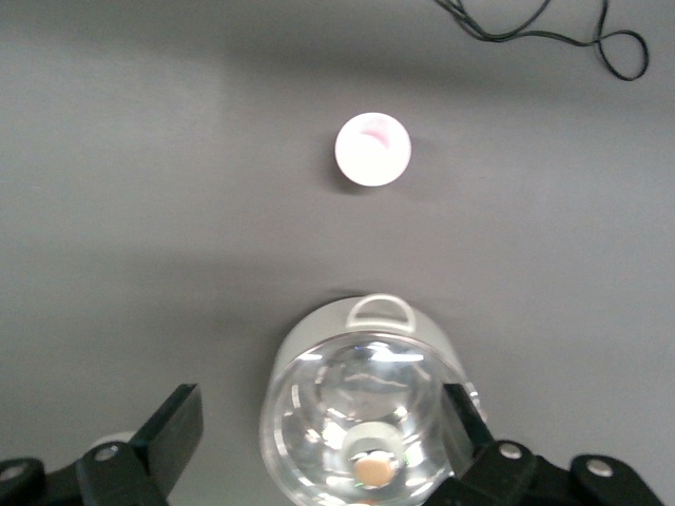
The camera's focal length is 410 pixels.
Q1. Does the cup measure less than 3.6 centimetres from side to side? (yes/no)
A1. no

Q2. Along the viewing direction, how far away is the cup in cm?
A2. 51.1 centimetres

